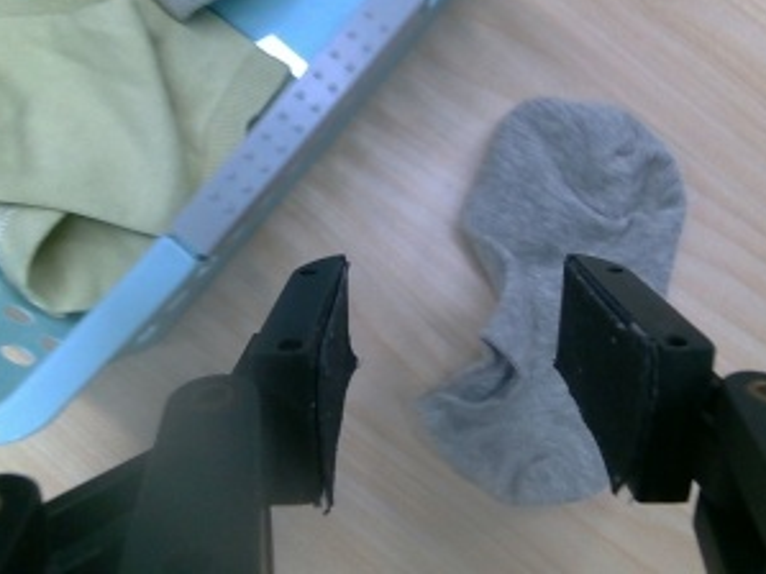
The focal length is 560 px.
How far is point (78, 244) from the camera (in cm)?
18.6
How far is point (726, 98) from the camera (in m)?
0.211
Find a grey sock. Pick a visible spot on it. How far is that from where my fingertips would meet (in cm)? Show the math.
Where the fingertips would meet: at (450, 298), depth ≈ 11.2 cm
Grey sock: at (577, 183), depth ≈ 20.4 cm
Forward = object depth − fingertip depth = 20.4 − 11.2 = 9.2 cm
Right of the fingertips ≈ 5.4 cm
Down from the fingertips ≈ -3.7 cm
Straight-line distance = √(forward² + right² + down²) = √(9.2² + 5.4² + (-3.7)²) = 11.3 cm
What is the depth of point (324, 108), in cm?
12.7
